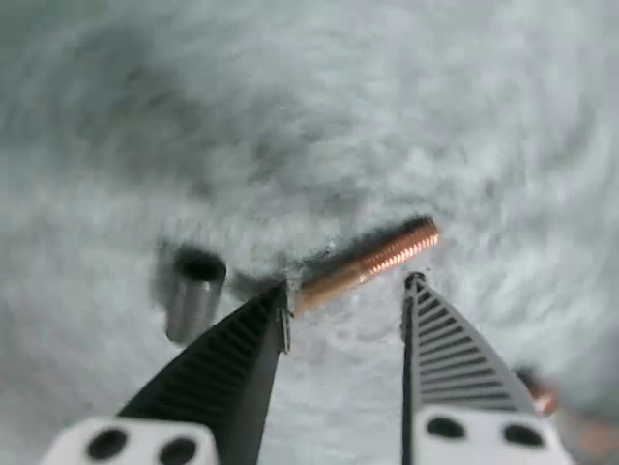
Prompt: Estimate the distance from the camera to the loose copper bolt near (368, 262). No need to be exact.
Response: roughly 7 inches

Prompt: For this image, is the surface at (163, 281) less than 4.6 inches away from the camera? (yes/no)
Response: no

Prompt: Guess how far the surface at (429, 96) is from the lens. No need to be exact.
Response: roughly 6 inches

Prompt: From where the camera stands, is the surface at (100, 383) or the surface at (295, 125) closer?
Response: the surface at (295, 125)

